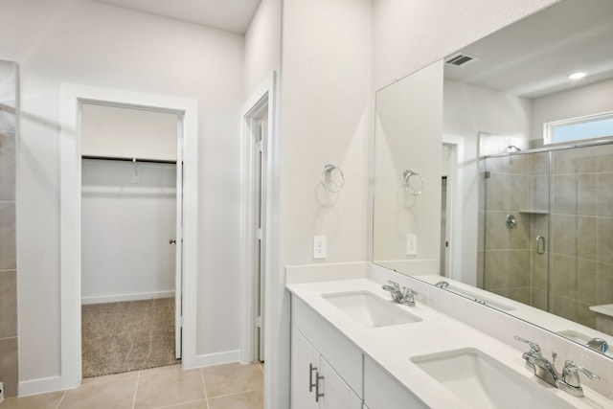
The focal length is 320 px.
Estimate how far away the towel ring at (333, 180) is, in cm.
184.1
